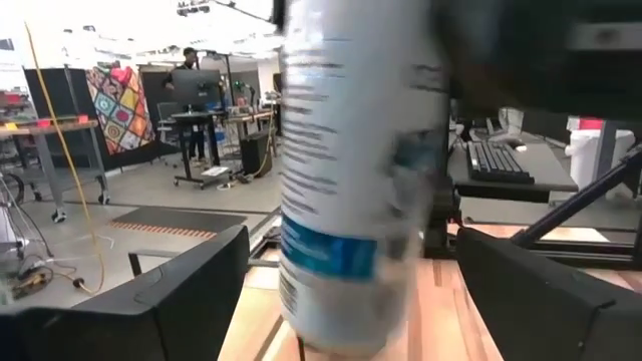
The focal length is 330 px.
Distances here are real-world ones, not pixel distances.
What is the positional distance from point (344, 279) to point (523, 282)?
0.054 m

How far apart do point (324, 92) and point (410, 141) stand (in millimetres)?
30

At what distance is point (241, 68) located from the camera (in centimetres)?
522.8

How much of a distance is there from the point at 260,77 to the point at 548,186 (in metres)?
5.105

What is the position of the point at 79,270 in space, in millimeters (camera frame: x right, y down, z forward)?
(-1768, 629, 2328)

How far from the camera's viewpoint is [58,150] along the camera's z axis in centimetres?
340.2

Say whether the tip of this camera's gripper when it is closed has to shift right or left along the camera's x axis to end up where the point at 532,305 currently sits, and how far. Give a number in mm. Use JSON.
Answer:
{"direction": "right", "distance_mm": 37}

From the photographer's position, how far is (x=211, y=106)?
4135 mm

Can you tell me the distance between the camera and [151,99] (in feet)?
16.820

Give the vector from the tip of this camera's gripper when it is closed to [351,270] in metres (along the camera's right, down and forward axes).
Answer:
(-0.001, 0.010, 0.001)

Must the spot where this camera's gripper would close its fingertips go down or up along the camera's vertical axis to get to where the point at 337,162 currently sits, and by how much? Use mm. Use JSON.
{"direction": "up", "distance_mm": 25}

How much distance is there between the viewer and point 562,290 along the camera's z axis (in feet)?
0.212

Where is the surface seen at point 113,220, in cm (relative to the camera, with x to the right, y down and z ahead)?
(-211.0, 36.9, 323.7)

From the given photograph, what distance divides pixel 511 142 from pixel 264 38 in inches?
188.15

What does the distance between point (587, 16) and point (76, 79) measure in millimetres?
5631

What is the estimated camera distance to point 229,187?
4.119 meters

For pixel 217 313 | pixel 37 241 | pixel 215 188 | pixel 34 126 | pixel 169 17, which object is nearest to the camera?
pixel 217 313

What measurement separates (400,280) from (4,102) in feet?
18.430

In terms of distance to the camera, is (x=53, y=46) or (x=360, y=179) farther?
(x=53, y=46)

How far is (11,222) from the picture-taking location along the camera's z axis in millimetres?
2604

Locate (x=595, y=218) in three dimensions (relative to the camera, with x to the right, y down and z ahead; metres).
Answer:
(2.235, 0.286, 2.644)

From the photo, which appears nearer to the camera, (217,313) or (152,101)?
(217,313)

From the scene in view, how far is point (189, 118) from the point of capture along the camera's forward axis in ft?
13.274

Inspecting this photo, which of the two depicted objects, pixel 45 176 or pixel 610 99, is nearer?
pixel 610 99

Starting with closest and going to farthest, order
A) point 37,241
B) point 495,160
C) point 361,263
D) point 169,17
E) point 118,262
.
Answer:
point 361,263 < point 495,160 < point 118,262 < point 37,241 < point 169,17

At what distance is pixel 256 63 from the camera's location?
5.273m

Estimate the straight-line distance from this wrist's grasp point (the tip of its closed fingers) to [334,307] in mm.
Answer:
26
